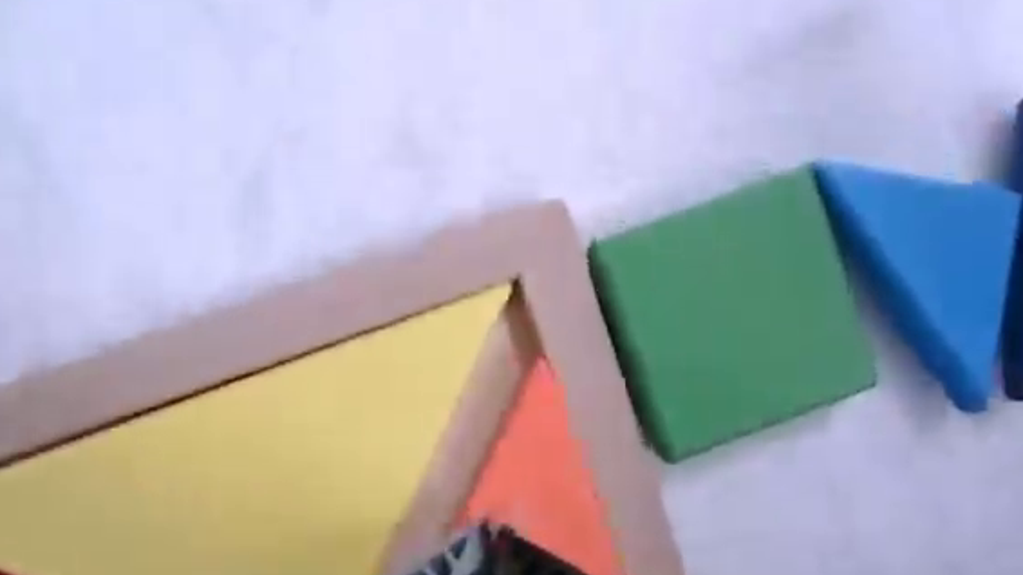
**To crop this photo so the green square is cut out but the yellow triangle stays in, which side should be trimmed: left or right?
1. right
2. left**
1.

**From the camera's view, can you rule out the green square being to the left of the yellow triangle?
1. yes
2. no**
1.

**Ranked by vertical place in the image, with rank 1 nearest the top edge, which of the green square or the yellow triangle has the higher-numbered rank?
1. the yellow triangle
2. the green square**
1.

